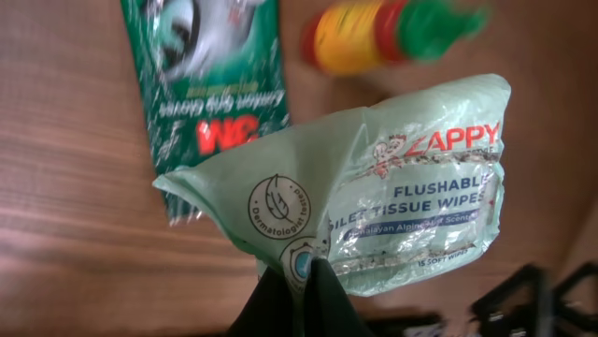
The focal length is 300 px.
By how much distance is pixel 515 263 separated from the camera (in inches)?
24.71

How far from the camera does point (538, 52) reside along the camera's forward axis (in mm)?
473

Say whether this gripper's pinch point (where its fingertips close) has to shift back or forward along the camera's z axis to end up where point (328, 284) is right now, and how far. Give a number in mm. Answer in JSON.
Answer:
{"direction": "back", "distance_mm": 20}

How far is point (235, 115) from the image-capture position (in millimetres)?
302

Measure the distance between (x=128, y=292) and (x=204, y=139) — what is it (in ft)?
0.597

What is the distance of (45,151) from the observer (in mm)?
253

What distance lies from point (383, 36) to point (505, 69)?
35.9 centimetres

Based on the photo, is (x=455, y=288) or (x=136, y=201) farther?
(x=455, y=288)

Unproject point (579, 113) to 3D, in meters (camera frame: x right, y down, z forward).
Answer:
(0.533, -0.105, 0.572)

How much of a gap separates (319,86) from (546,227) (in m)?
0.626

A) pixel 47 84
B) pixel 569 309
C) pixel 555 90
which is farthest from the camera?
pixel 555 90

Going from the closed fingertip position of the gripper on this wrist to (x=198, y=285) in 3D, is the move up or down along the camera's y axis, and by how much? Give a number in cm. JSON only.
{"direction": "down", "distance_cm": 9.9}

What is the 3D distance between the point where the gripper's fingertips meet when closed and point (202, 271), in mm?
285

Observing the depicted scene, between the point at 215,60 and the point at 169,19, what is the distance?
0.049 m

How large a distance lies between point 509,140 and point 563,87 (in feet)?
0.485

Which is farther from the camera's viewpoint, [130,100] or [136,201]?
[136,201]

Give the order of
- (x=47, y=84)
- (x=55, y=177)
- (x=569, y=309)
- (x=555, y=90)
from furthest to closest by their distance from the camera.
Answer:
(x=555, y=90), (x=569, y=309), (x=55, y=177), (x=47, y=84)

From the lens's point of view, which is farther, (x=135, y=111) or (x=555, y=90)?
(x=555, y=90)

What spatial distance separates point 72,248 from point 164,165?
116 millimetres

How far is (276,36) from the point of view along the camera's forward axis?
0.297 meters

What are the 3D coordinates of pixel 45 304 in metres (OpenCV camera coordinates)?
(-0.244, 0.130, 0.288)

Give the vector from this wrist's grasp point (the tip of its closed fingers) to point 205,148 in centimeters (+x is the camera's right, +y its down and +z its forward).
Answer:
(-9.2, -5.4, 20.3)

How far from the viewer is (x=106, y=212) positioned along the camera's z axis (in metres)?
0.286

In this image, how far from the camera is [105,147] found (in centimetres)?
27.0

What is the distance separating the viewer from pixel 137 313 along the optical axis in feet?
1.074

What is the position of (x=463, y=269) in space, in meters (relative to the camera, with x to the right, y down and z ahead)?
(0.303, 0.184, 0.556)

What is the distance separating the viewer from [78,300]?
0.299 meters
